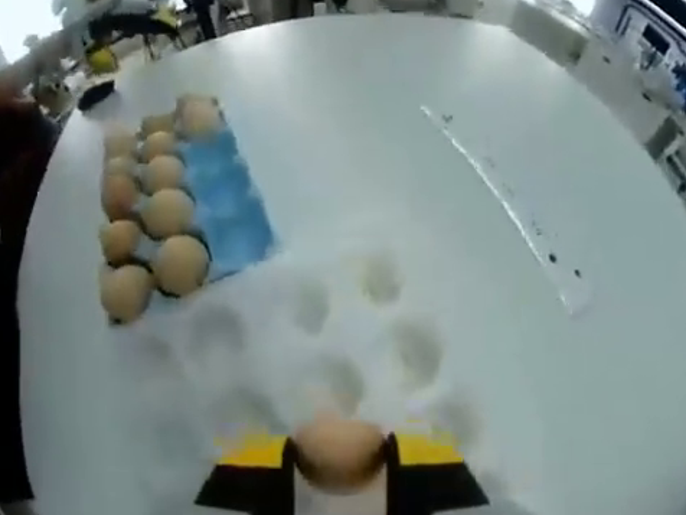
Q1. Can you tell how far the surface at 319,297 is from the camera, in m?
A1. ~0.183 meters.

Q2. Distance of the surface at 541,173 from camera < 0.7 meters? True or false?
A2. True.

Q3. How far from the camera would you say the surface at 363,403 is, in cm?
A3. ~15.2 centimeters.

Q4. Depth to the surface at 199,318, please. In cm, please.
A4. ~17.2 centimeters.

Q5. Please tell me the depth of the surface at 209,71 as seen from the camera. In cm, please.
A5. ~39.8 centimeters.

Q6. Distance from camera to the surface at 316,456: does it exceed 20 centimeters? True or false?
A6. False.

